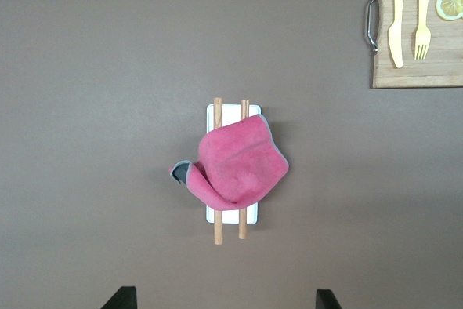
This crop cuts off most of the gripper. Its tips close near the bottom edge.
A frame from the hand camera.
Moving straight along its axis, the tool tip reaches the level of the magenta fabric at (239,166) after 0.35 m.
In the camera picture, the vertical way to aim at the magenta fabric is up.
